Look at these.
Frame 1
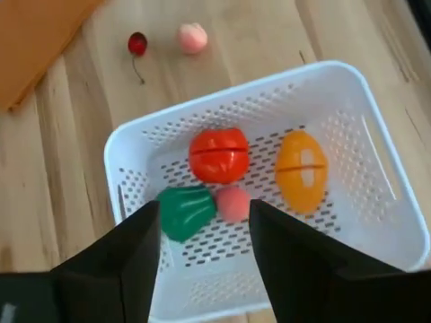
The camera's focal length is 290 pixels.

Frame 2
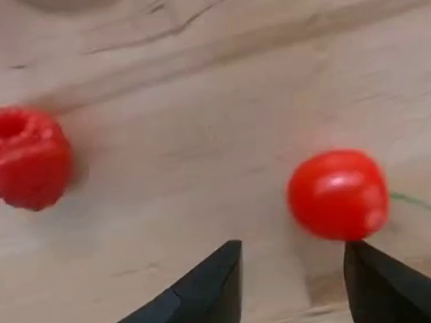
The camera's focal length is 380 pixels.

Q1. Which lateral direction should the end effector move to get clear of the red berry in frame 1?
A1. Right

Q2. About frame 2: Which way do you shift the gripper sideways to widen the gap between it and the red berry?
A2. Right

